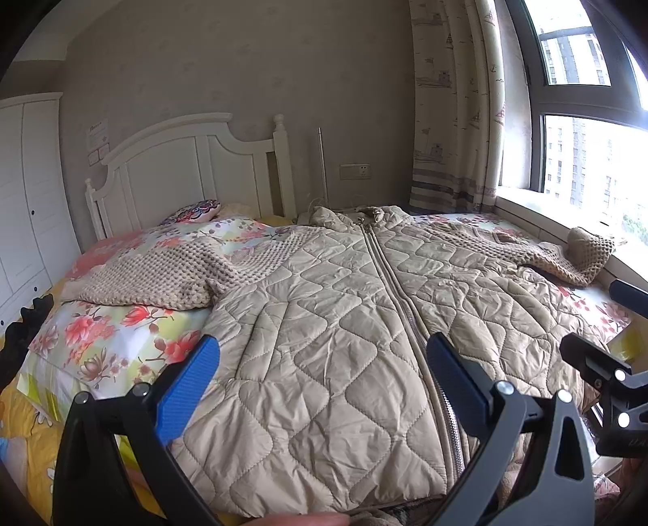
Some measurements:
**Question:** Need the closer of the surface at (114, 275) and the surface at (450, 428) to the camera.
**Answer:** surface at (450, 428)

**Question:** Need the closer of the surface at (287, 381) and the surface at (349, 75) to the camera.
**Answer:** surface at (287, 381)

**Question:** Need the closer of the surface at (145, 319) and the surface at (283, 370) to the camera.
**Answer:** surface at (283, 370)

